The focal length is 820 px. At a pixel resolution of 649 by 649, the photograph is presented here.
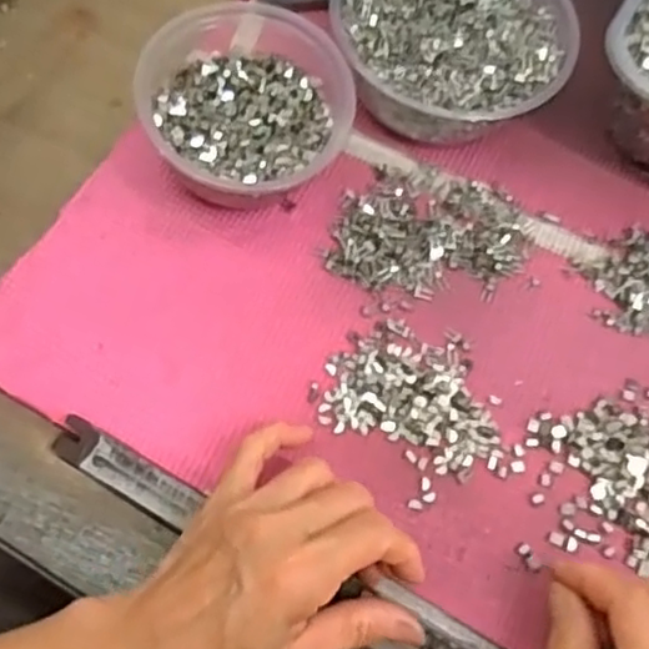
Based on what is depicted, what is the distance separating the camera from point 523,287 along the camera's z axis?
1.501ft

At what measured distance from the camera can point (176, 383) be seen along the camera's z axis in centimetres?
41.0

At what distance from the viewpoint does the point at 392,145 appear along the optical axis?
484 mm

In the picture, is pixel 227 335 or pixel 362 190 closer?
pixel 227 335

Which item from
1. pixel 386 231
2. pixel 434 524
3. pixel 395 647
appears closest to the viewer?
pixel 395 647

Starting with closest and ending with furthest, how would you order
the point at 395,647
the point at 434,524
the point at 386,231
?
the point at 395,647, the point at 434,524, the point at 386,231

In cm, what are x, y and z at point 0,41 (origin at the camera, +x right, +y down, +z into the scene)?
(-20.1, -17.6, 49.2)

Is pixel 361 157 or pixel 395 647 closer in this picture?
pixel 395 647

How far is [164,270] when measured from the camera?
0.438 metres

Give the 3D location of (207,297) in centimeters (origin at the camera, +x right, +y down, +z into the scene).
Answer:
(-6.3, -1.4, 43.4)

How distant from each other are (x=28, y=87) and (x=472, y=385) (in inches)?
12.36

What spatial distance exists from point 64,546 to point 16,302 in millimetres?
126

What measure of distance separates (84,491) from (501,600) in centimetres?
20.4

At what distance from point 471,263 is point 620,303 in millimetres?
84

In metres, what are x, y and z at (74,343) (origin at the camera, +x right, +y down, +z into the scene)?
(-0.128, 0.010, 0.410)

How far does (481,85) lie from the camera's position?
1.450 ft

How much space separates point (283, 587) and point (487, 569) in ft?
0.401

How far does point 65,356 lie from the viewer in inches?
16.01

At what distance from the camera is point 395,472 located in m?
0.406

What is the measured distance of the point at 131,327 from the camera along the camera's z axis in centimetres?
42.0

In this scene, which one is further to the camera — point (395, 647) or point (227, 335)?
point (227, 335)

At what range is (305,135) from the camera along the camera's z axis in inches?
16.95

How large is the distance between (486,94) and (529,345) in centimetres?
13.6
